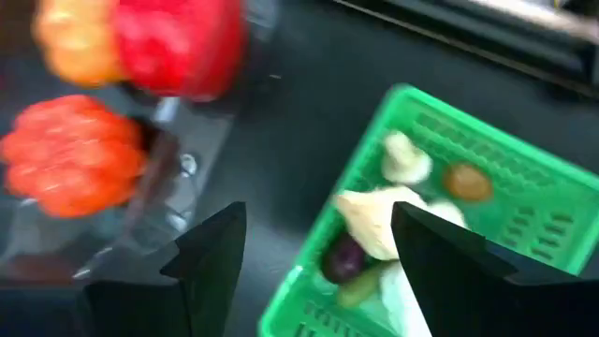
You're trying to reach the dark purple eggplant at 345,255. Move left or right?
right
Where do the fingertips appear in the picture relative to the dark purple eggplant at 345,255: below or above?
above
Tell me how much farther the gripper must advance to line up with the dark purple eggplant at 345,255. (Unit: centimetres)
6.2
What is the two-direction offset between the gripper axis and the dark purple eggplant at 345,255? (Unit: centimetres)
right by 1.9, then down by 6.1
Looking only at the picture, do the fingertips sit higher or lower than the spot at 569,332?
higher
